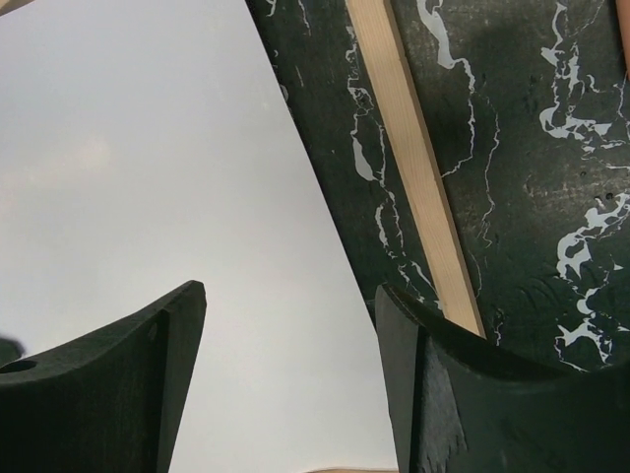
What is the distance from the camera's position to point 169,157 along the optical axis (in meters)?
0.298

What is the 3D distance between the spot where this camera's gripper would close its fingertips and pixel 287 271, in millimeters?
152

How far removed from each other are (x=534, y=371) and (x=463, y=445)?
0.018 metres

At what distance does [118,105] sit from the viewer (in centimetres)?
29.5

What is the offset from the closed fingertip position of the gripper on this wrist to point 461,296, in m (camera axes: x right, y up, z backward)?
(0.092, -0.015, -0.093)

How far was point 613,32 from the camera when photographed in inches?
7.47

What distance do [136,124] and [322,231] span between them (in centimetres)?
15.1

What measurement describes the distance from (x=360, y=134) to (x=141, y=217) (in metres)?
0.186

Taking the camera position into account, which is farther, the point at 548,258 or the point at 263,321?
the point at 263,321

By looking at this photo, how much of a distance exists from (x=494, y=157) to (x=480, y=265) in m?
0.064

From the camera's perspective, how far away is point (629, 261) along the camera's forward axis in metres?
0.224

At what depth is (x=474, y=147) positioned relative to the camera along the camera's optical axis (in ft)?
0.748

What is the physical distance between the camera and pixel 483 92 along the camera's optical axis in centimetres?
21.6

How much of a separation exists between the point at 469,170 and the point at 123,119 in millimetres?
233

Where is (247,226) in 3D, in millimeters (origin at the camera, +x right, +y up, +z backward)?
(-47, 7, -298)

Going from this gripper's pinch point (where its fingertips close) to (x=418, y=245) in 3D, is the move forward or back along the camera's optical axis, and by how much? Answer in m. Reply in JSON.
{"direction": "forward", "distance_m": 0.111}

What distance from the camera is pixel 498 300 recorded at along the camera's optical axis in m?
0.256

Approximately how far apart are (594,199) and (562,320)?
74 millimetres

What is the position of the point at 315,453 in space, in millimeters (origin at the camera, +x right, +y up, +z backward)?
(0, -187, -365)

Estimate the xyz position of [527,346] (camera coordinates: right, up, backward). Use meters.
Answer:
(0.130, -0.067, -0.261)

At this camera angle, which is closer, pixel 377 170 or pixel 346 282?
pixel 377 170

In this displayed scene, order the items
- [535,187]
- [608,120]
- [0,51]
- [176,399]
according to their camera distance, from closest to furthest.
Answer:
[176,399]
[608,120]
[535,187]
[0,51]

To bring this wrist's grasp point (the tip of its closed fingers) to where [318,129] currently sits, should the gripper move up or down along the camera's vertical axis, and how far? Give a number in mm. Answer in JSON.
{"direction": "up", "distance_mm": 82}

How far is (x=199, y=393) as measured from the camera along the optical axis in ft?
1.270

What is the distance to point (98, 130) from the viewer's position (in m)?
0.309

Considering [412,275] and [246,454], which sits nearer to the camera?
[412,275]

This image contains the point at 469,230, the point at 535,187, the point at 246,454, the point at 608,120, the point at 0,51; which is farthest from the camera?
the point at 246,454
